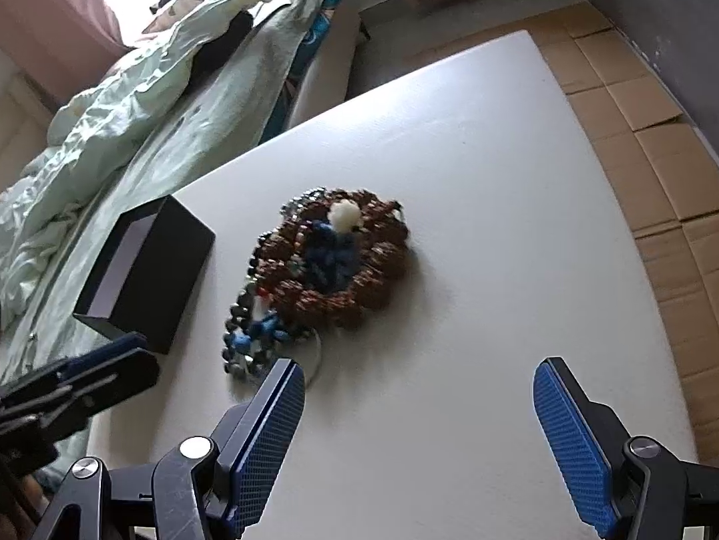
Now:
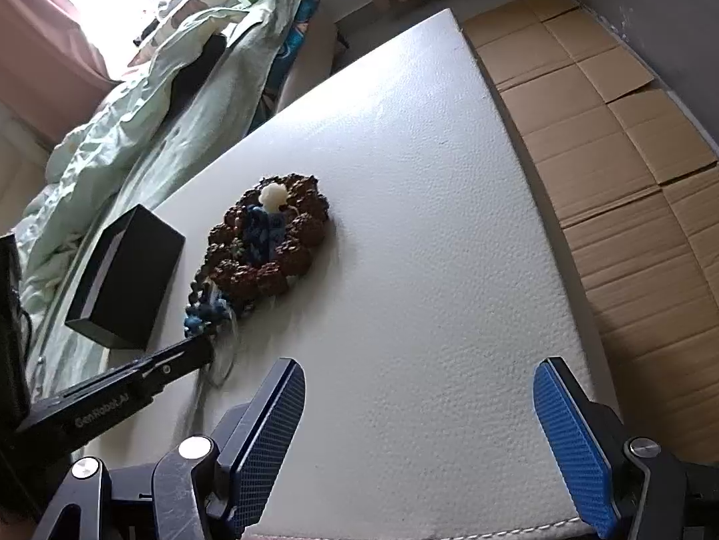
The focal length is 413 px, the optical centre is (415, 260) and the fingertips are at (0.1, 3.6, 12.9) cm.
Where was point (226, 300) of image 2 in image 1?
[279, 321]
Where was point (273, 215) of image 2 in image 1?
[342, 235]
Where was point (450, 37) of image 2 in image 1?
[536, 66]
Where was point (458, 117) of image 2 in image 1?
[558, 159]
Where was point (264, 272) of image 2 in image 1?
[337, 302]
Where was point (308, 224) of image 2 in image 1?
[393, 256]
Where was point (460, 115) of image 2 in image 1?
[558, 151]
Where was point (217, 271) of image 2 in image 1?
[278, 293]
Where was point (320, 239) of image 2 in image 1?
[401, 271]
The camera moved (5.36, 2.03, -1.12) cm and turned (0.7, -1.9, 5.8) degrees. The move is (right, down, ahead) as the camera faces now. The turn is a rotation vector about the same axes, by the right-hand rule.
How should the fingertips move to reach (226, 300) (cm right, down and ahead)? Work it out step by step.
Match in image 1: (279, 321)
Lens distortion: too large to triangulate
Estimated depth ~ 23.4 cm
Right of the camera ~ -11.6 cm
Down from the camera ~ 2.5 cm
From the fingertips = (right, down, depth) - fingertips = (-11.6, 2.5, 23.4) - (0.1, 3.6, 12.9) = (-11.7, -1.1, 10.5) cm
If I closed now, would that point be between the fingertips? no
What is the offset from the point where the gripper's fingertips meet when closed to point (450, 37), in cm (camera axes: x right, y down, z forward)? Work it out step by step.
Match in image 1: (536, 66)
Lens distortion: too large to triangulate
Estimated depth ~ 27.3 cm
Right of the camera ~ 2.6 cm
Down from the camera ~ -16.4 cm
From the fingertips = (right, down, depth) - fingertips = (2.6, -16.4, 27.3) - (0.1, 3.6, 12.9) = (2.5, -20.0, 14.4) cm
If I closed now, would that point be between the fingertips? no
